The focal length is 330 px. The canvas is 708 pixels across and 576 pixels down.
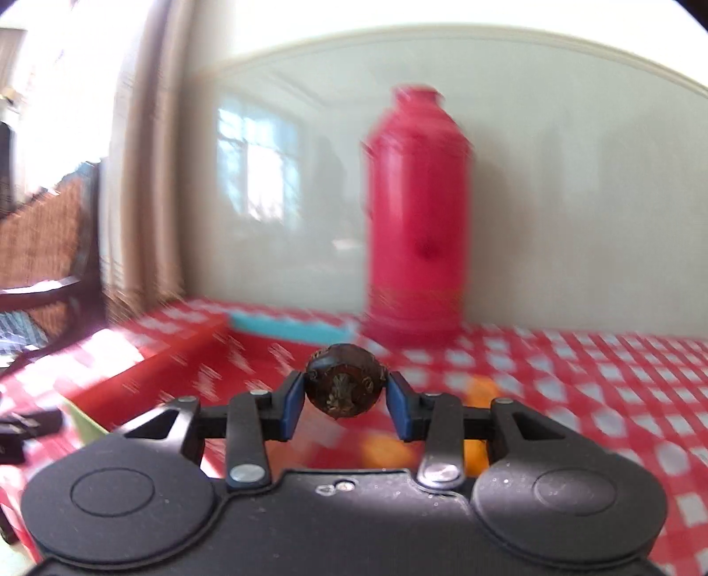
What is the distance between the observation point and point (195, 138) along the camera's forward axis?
2.131 feet

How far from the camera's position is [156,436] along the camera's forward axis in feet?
0.24

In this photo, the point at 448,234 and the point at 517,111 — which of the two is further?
the point at 517,111

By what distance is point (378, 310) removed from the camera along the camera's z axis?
1.465ft

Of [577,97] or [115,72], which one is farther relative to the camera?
[115,72]

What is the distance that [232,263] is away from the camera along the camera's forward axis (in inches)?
26.85

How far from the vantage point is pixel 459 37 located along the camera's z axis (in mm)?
426

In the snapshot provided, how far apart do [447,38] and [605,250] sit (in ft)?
1.53

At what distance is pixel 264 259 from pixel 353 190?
229 mm

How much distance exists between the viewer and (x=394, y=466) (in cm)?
19.4

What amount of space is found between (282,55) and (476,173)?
459 mm

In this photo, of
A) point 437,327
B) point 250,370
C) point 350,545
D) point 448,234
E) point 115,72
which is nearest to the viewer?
point 350,545

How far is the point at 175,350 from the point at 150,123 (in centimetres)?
59.3

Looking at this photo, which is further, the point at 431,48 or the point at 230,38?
the point at 230,38

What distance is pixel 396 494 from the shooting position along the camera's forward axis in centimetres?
5.1

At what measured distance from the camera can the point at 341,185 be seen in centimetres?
56.8

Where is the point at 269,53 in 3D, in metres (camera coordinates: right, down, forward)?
(-0.161, -0.527, 0.546)

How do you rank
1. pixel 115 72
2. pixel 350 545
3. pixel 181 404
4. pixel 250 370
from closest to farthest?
pixel 350 545 → pixel 181 404 → pixel 250 370 → pixel 115 72

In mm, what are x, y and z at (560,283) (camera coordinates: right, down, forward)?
(365, -29, 473)

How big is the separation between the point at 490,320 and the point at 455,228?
212 mm

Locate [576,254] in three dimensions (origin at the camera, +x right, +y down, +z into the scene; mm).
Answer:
(390, -77, 454)

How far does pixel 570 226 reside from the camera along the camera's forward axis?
44.8 cm

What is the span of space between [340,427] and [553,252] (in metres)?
0.45
